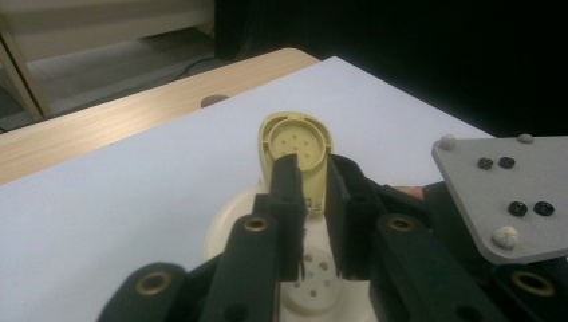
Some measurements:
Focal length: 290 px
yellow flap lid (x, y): 295,138
